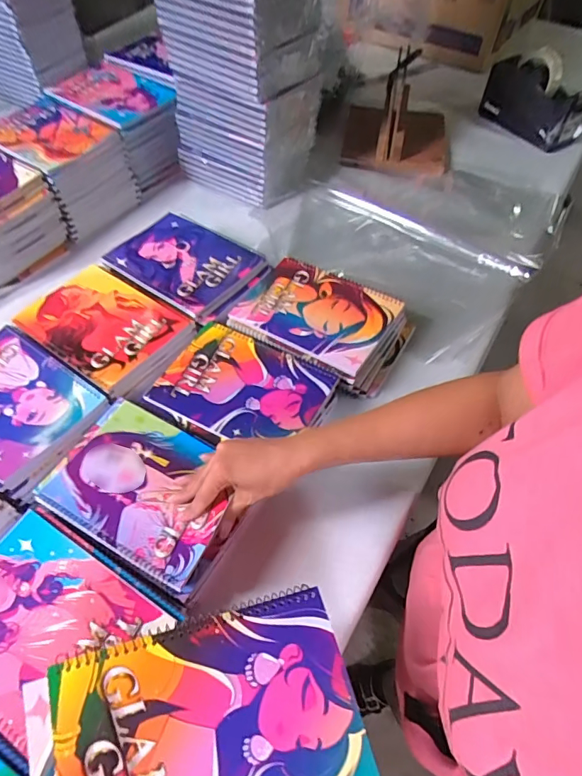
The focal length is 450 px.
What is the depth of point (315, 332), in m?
0.62
